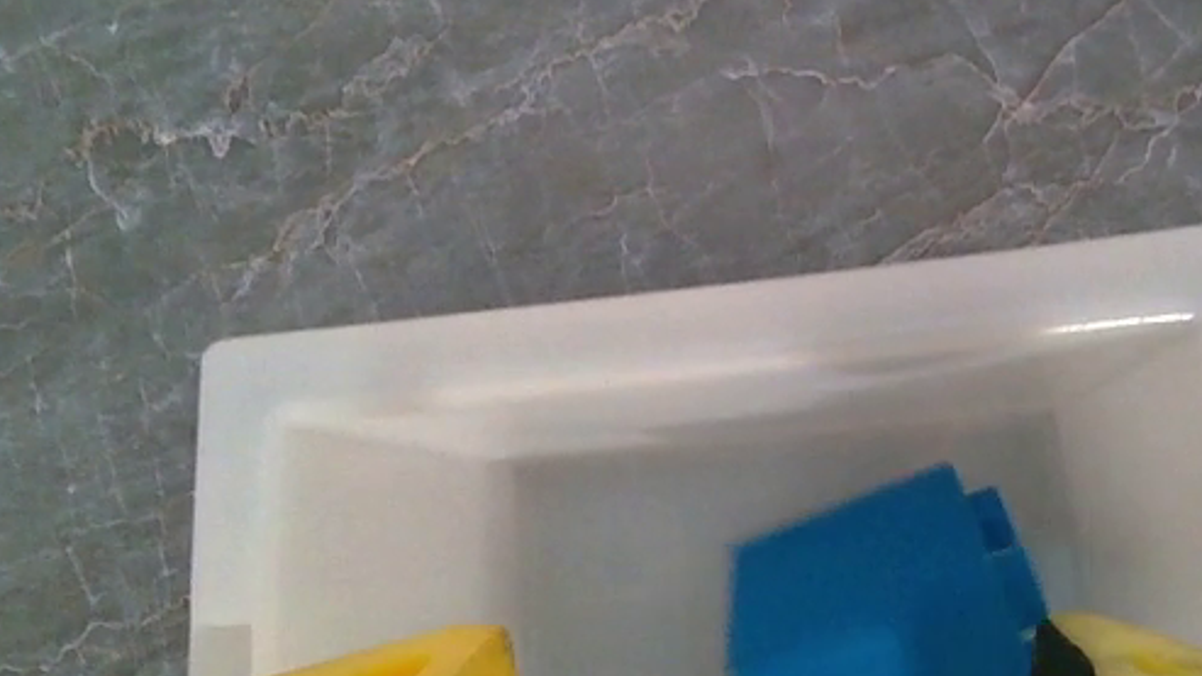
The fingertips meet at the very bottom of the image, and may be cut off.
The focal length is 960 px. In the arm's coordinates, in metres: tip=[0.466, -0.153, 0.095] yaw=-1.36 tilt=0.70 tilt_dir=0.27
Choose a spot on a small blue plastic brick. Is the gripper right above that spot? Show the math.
Small blue plastic brick: at (922, 672)
Spot straight below the gripper: (772, 646)
Offset right in the picture ≈ 0.019 m
Offset up in the picture ≈ -0.003 m
Picture right, in the arm's axes = (cos(yaw), sin(yaw)) = (cos(-1.36), sin(-1.36)) = (0.209, -0.978)
Picture up, in the arm's axes = (-sin(yaw), cos(yaw)) = (0.978, 0.209)
Move = offset right * picture right + offset up * picture up = 0.019 * (0.209, -0.978) + (-0.003) * (0.978, 0.209) = (0.001, -0.019) m
Target = tip + move = (0.466, -0.153) + (0.001, -0.019) = (0.467, -0.172) m
Length of the move = sqrt(0.001^2 + (-0.019)^2) = 0.019 m
Lined up (within 0.02 m)? 0.019 < 0.02, so yes
